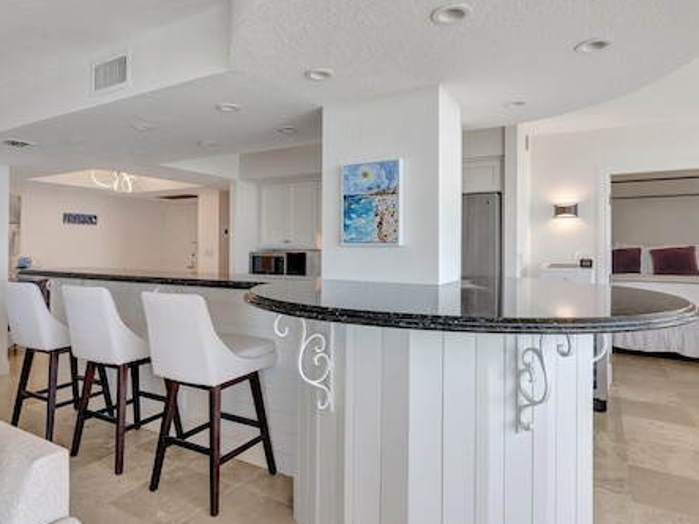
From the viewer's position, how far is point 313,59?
180cm

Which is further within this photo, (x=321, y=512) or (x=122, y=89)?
(x=122, y=89)

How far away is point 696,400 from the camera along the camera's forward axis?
3.73 m

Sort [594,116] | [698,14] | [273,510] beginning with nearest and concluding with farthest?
[698,14]
[273,510]
[594,116]

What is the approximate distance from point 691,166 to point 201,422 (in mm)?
4648

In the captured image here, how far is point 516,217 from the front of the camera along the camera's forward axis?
3945 mm

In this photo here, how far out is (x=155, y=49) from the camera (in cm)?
220

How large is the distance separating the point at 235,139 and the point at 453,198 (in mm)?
1750

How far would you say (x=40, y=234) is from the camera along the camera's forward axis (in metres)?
7.02

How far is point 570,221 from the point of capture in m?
4.73

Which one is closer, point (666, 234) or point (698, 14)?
point (698, 14)

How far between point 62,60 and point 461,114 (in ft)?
7.62

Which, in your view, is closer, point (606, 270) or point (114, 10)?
point (114, 10)

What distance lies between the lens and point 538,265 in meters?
4.84

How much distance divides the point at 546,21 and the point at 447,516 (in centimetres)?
165

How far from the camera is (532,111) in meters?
2.53

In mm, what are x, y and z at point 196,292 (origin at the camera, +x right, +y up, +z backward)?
(-954, -188, -2789)

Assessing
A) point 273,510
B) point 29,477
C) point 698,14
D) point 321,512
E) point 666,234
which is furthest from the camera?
point 666,234

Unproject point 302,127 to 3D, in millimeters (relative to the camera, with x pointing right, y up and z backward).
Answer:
(-311, 881, -2912)

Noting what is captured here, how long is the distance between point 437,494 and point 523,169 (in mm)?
3310

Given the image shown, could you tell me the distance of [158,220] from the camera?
8.97 m

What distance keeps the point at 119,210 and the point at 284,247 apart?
14.7 ft

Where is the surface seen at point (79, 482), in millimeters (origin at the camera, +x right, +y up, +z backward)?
(-1405, -1141, -2342)
